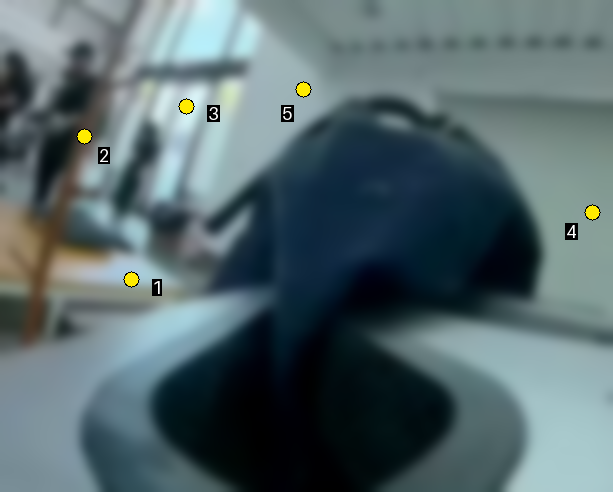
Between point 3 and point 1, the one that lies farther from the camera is point 3.
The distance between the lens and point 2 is 0.73 m.
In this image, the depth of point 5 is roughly 3.59 m.
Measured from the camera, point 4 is 2.56 m away.
